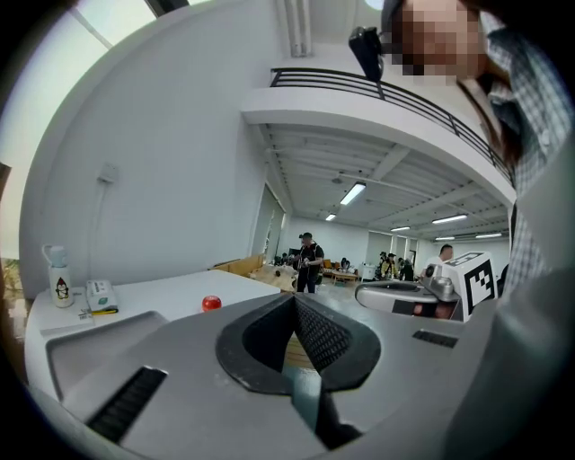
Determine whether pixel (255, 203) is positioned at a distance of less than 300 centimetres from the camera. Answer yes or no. Yes
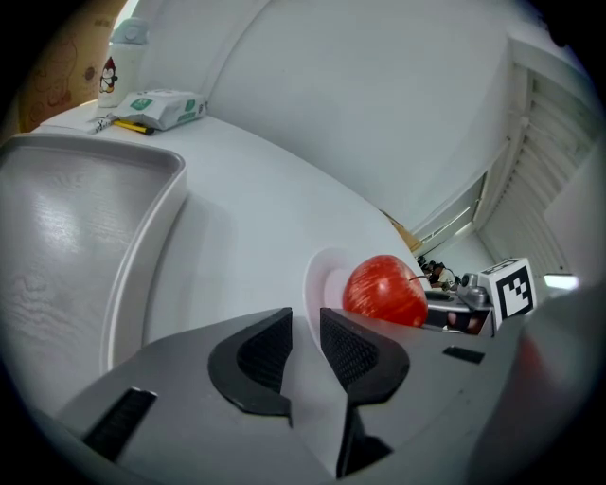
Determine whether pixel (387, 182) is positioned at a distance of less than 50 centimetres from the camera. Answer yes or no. No
